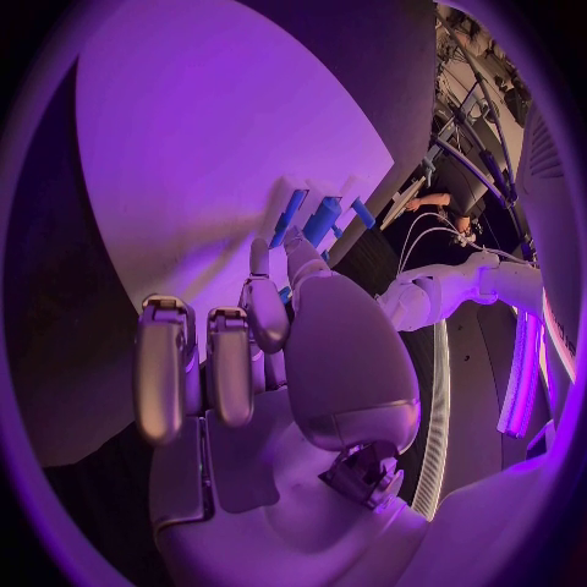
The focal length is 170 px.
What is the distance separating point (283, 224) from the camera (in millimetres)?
126

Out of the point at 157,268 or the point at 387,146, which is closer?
the point at 157,268

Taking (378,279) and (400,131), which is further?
(378,279)

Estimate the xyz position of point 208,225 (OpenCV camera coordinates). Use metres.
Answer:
(-0.049, -0.033, 0.091)

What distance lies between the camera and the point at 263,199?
110 mm

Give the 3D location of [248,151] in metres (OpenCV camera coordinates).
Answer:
(-0.021, -0.060, 0.073)

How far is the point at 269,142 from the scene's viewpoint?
0.253ft

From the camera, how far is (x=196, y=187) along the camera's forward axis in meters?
0.067

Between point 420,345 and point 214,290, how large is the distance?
243.9 centimetres

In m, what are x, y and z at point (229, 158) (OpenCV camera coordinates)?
(-0.030, -0.054, 0.069)

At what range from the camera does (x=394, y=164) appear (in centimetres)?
25.8

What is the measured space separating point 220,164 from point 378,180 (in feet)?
0.984

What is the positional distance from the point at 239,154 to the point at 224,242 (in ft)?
0.180

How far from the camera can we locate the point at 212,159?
2.48 inches

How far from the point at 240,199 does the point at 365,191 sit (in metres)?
0.242

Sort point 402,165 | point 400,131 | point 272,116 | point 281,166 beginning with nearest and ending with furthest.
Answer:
1. point 272,116
2. point 281,166
3. point 400,131
4. point 402,165

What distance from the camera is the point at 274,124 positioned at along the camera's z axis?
0.229ft

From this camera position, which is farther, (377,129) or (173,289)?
(377,129)

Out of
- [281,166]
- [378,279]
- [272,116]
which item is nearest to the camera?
[272,116]

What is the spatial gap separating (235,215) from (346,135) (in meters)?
0.109

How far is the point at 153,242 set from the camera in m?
0.068

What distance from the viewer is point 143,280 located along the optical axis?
76 mm

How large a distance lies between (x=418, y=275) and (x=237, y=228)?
0.369m
